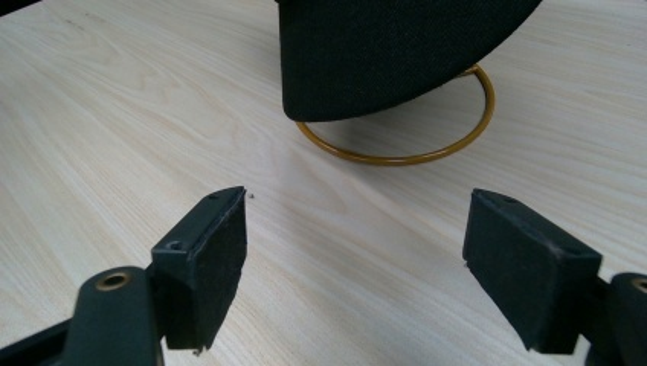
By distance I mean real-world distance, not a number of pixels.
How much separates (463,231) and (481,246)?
10.0cm

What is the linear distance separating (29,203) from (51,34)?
11.87 inches

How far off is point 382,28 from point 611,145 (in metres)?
0.194

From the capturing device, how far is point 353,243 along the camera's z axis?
0.620 ft

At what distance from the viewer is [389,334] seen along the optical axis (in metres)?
0.157

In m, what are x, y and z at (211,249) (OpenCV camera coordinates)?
(-0.023, 0.014, 0.068)

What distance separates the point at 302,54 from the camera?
14.6 centimetres

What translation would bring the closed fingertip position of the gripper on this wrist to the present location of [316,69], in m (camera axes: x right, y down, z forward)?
(-0.011, -0.054, 0.027)

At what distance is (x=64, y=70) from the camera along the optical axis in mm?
353

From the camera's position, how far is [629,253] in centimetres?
16.9

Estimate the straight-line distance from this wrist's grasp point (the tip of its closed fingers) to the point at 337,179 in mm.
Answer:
108

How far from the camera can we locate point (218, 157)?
0.801ft

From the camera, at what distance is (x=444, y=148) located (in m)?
0.223

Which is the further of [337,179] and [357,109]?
[337,179]

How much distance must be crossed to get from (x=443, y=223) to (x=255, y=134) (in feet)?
0.492

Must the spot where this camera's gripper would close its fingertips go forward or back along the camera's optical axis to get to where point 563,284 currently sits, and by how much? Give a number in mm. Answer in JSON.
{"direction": "back", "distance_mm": 46}

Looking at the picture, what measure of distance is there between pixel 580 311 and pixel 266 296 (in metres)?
0.140

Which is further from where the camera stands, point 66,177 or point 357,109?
point 66,177

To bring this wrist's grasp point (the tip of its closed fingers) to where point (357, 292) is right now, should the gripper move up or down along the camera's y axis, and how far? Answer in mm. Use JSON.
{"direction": "down", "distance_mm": 50}

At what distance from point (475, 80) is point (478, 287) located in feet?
0.574

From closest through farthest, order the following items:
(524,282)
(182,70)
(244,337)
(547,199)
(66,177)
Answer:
1. (524,282)
2. (244,337)
3. (547,199)
4. (66,177)
5. (182,70)

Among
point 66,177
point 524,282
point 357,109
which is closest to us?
point 524,282

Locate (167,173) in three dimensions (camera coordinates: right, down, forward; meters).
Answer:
(-0.113, -0.007, 0.240)

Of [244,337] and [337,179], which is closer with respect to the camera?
[244,337]

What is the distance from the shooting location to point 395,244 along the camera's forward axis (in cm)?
18.6

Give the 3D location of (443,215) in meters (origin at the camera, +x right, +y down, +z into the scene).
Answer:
(0.070, 0.019, 0.194)

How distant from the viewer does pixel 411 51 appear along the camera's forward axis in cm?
11.3
